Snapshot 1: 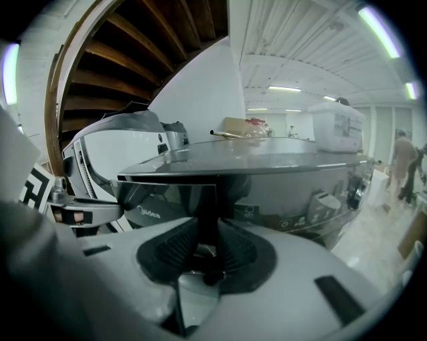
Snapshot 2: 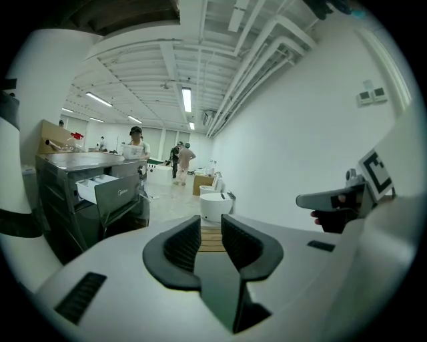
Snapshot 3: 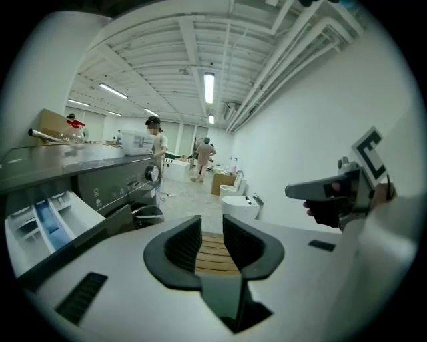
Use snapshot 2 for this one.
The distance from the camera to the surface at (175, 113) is 3.71 metres.
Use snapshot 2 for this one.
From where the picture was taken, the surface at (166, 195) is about 2.59 metres away.
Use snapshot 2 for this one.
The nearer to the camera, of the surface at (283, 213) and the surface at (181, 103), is the surface at (283, 213).
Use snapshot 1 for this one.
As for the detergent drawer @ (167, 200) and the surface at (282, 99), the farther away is the surface at (282, 99).
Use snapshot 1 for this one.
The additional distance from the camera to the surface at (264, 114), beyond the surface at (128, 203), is 4.14 metres.
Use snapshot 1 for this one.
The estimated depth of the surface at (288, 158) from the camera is 0.12 metres.
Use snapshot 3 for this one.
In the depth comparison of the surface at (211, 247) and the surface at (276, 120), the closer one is the surface at (211, 247).
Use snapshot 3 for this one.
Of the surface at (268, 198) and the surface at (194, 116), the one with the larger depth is the surface at (194, 116).
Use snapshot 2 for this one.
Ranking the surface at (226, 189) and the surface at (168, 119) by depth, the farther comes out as the surface at (168, 119).
